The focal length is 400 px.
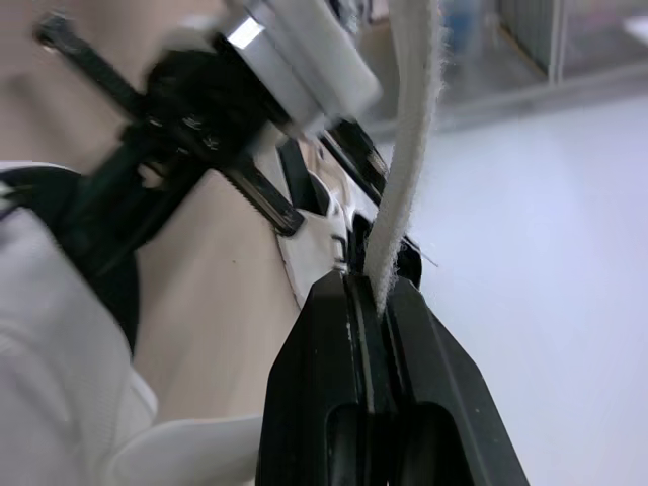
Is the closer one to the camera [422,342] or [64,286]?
[422,342]

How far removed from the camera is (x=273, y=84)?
123 mm

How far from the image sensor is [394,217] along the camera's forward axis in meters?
0.072

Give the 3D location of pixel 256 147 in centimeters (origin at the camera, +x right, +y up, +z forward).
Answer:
(-2.4, 3.7, 14.5)

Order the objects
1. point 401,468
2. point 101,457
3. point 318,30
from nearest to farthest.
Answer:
point 401,468 → point 318,30 → point 101,457

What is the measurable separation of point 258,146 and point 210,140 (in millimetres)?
18

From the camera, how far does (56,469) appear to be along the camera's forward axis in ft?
0.461

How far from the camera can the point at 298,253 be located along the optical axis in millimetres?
405

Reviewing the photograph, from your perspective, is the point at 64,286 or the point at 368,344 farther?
the point at 64,286

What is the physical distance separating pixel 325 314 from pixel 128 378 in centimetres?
14.6

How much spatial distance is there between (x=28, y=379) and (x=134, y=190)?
75mm

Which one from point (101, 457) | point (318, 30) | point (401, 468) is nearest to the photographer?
point (401, 468)

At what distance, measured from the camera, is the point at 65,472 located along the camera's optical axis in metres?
0.144

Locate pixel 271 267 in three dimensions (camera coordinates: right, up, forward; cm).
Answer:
(-4.9, -2.0, 38.0)

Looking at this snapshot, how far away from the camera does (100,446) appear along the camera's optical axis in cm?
15.8

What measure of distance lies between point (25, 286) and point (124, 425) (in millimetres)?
75

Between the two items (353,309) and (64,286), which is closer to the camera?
(353,309)

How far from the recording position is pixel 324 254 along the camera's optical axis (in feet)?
1.346

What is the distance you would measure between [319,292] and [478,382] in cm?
3.1

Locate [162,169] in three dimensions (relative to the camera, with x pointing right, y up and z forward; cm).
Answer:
(-6.1, 3.0, 15.1)

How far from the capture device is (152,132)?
0.141 m

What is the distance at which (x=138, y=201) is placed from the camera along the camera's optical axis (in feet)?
0.508

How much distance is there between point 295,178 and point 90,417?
0.923 feet
